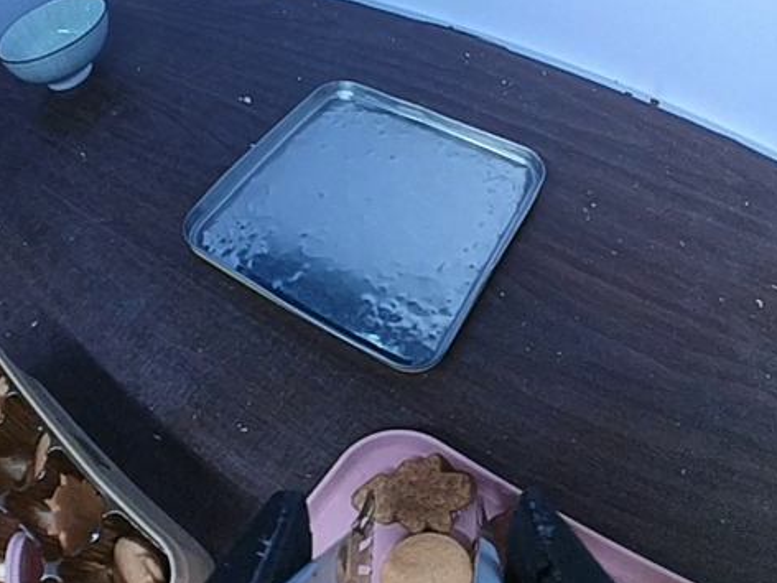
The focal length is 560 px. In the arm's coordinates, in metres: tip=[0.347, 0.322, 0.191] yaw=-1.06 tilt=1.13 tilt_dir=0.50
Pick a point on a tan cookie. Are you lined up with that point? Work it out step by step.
Tan cookie: pixel (420, 496)
Going straight down, the gripper lands at: (402, 578)
Offset right in the image ≈ 0.009 m
Offset up in the image ≈ 0.039 m
Image right, in the arm's axes = (cos(yaw), sin(yaw)) = (cos(-1.06), sin(-1.06)) = (0.489, -0.872)
Image up, in the arm's axes = (-sin(yaw), cos(yaw)) = (0.872, 0.489)
Move = offset right × image right + offset up × image up = 0.009 × (0.489, -0.872) + 0.039 × (0.872, 0.489) = (0.038, 0.011) m
Goal = tip + move = (0.347, 0.322) + (0.038, 0.011) = (0.385, 0.333) m
Length of the move = √(0.038² + 0.011²) = 0.040 m
Lined up (within 0.02 m)? 0.040 ≥ 0.02, so no
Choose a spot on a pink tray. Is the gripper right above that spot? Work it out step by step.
Pink tray: pixel (381, 452)
Going straight down, the gripper lands at: (402, 578)
Offset right in the image ≈ -0.009 m
Offset up in the image ≈ 0.064 m
Image right, in the arm's axes = (cos(yaw), sin(yaw)) = (cos(-1.06), sin(-1.06)) = (0.489, -0.872)
Image up, in the arm's axes = (-sin(yaw), cos(yaw)) = (0.872, 0.489)
Move = offset right × image right + offset up × image up = -0.009 × (0.489, -0.872) + 0.064 × (0.872, 0.489) = (0.051, 0.039) m
Goal = tip + move = (0.347, 0.322) + (0.051, 0.039) = (0.398, 0.361) m
Length of the move = √(0.051² + 0.039²) = 0.064 m
Lined up (within 0.02 m)? 0.064 ≥ 0.02, so no
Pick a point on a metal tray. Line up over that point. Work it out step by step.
Metal tray: pixel (374, 211)
Going straight down, the gripper lands at: (402, 578)
Offset right in the image ≈ -0.016 m
Offset up in the image ≈ 0.220 m
Image right, in the arm's axes = (cos(yaw), sin(yaw)) = (cos(-1.06), sin(-1.06)) = (0.489, -0.872)
Image up, in the arm's axes = (-sin(yaw), cos(yaw)) = (0.872, 0.489)
Move = offset right × image right + offset up × image up = -0.016 × (0.489, -0.872) + 0.220 × (0.872, 0.489) = (0.184, 0.122) m
Goal = tip + move = (0.347, 0.322) + (0.184, 0.122) = (0.531, 0.444) m
Length of the move = √(0.184² + 0.122²) = 0.221 m
Lined up before moving (within 0.02 m)? 0.221 ≥ 0.02, so no
